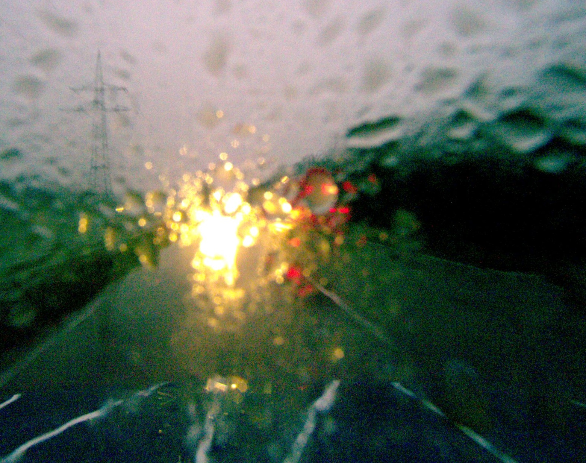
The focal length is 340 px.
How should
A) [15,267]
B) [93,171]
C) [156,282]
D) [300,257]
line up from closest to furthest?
[156,282]
[300,257]
[15,267]
[93,171]

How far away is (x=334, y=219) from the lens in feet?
38.3

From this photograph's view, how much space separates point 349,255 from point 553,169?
25.8ft

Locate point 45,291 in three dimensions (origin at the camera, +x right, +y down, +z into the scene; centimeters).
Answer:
(-507, 126, 625)

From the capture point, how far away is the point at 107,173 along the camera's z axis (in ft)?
190

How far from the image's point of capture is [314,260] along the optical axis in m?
10.5

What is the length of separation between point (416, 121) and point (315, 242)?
11.7 meters

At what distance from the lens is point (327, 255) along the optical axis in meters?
11.6

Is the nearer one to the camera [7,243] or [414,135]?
[414,135]

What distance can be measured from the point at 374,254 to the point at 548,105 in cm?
1134

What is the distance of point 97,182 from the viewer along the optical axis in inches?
2370

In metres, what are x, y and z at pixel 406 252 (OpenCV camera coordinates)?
(3.51, 0.62, 12.24)

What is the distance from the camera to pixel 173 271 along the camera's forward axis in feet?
28.0

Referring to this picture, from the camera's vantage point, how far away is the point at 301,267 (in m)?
9.57

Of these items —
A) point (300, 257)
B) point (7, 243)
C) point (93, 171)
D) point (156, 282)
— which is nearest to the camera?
point (156, 282)

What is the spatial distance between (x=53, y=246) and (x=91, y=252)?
916cm

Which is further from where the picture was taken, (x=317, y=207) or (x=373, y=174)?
(x=373, y=174)

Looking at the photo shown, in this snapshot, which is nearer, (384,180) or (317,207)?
(317,207)

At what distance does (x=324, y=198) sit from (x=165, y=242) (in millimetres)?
7811

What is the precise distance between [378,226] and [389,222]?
5.55 ft

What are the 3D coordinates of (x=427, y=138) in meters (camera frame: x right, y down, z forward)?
(6.75, -4.91, 19.46)

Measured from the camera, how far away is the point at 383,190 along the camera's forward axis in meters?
23.6

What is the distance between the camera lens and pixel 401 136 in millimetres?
22154
